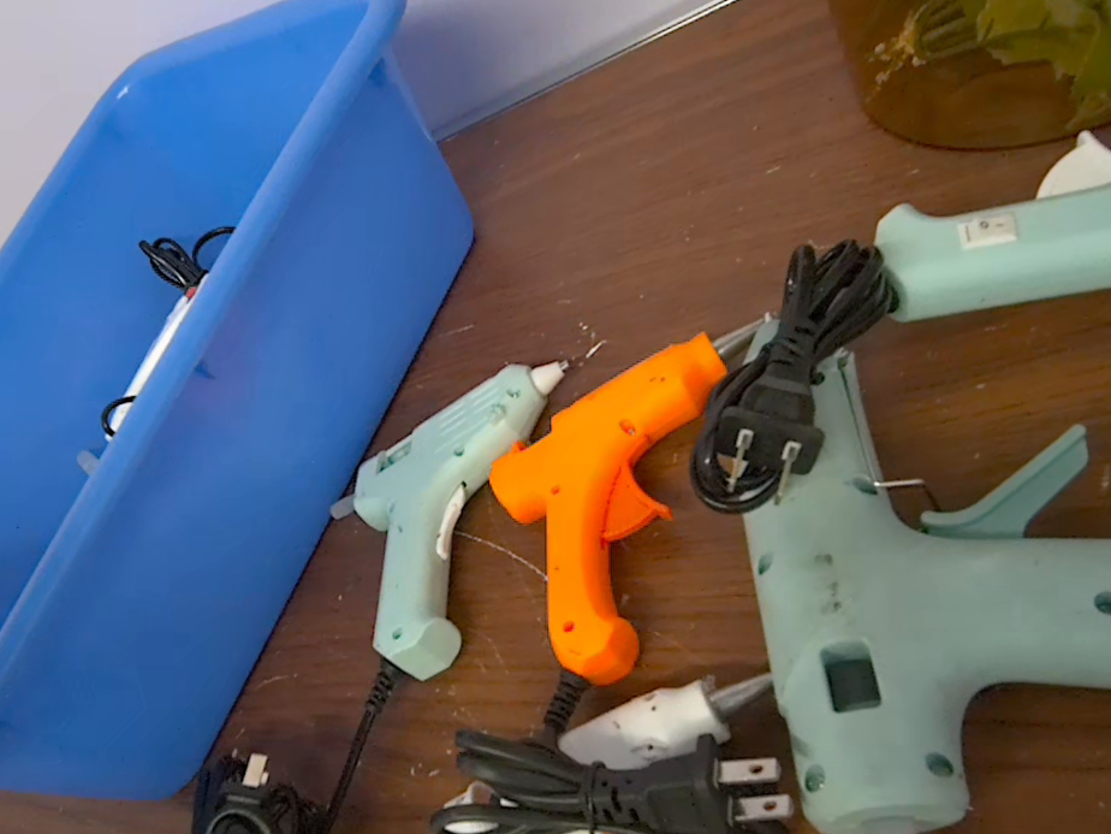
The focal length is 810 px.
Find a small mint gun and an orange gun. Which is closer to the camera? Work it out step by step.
Small mint gun: pixel (417, 484), depth ≈ 36.6 cm
Orange gun: pixel (562, 479), depth ≈ 31.7 cm
Comparison: 31.7 < 36.6
Closer: orange gun
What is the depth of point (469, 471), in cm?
35.9
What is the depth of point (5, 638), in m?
0.300
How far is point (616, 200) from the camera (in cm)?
41.1
